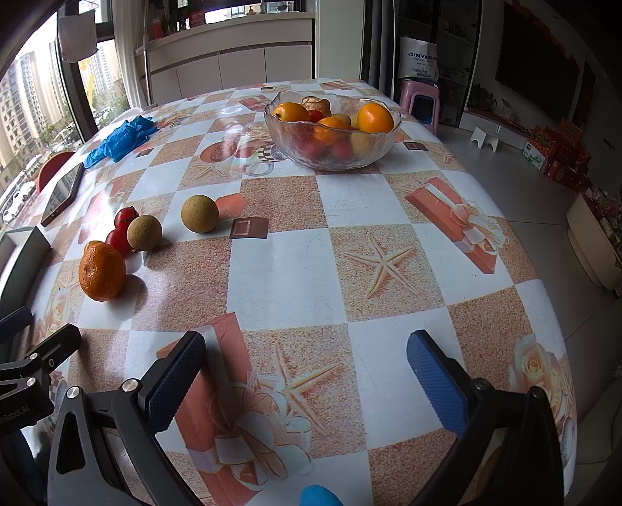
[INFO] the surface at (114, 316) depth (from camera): 12 cm
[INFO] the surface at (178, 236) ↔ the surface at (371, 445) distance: 18 cm
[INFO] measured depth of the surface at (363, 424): 9 cm
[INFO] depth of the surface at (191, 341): 10 cm
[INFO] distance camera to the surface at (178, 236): 16 cm
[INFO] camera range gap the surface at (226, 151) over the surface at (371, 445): 14 cm
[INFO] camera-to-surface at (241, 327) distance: 12 cm
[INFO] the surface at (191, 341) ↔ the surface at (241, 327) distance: 3 cm
